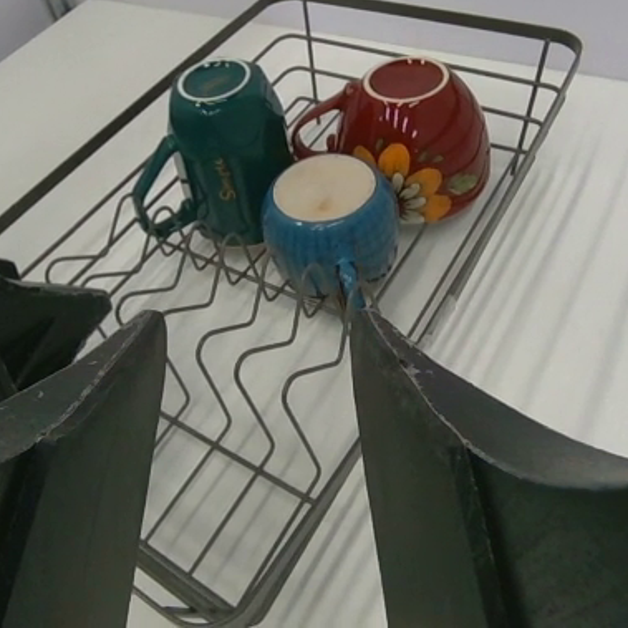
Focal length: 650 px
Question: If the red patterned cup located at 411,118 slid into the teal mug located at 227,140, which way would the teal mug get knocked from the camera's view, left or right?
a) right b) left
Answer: b)

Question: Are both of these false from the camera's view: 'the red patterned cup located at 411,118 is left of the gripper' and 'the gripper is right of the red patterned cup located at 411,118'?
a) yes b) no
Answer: a)

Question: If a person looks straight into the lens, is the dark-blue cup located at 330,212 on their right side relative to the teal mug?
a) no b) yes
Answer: a)

